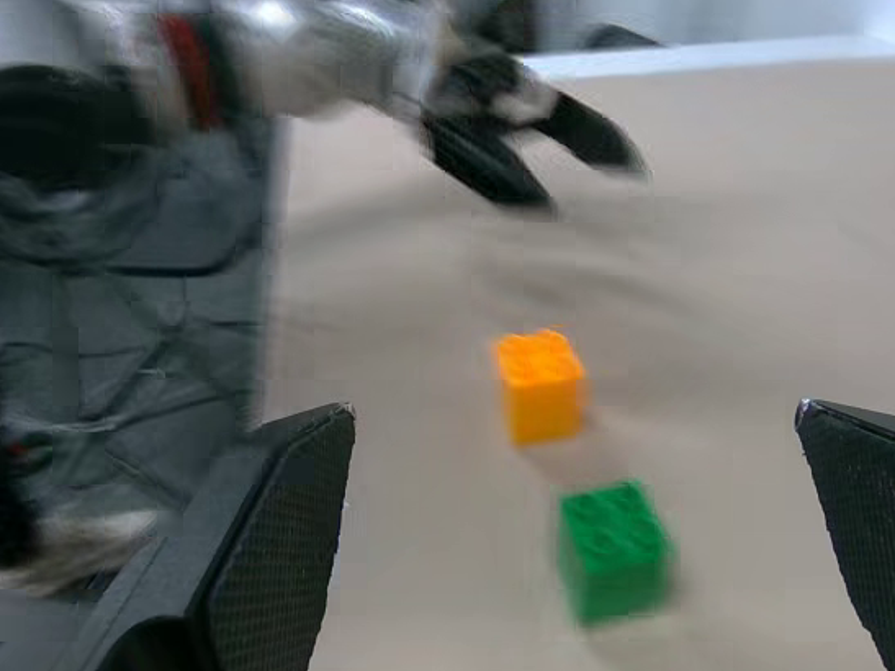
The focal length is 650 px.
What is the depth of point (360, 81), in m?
0.339
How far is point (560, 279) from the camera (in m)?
0.386
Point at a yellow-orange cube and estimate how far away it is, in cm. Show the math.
Location: (540, 369)
Opposite edges: (535, 335), (552, 440)
Size in pixels = √((552 − 535)² + (440 − 335)²) = 106 px
True size ≈ 4.6 cm
Depth = focal length × true size / size in pixels = 650 × 4.6 / 106 = 28.2 cm
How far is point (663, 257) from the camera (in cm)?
40.5
